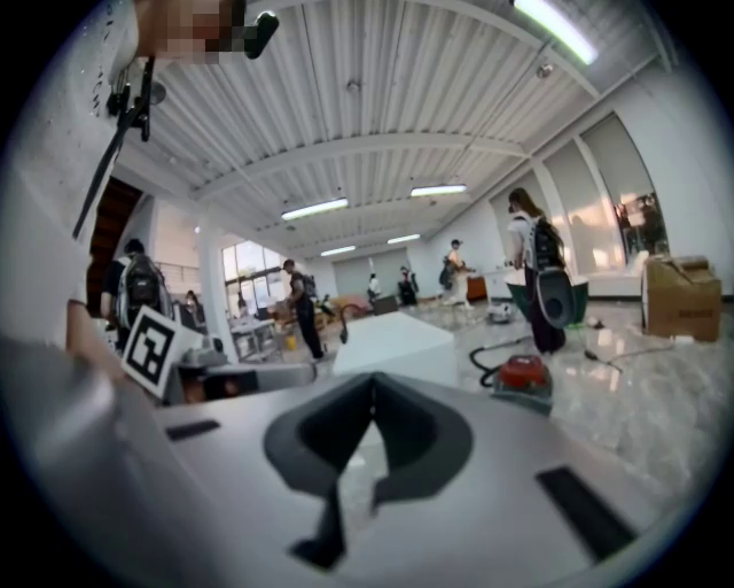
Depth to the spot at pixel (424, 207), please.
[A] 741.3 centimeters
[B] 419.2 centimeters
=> [B]
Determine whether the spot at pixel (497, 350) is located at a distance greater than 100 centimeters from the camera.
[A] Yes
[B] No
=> [A]
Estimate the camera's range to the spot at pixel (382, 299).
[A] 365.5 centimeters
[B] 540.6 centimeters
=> [A]
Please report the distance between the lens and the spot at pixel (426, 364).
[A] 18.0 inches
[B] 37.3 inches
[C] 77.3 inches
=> [B]
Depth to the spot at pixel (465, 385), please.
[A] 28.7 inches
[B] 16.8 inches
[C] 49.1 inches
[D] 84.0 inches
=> [C]
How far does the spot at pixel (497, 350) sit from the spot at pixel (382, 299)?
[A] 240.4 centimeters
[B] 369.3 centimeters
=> [A]
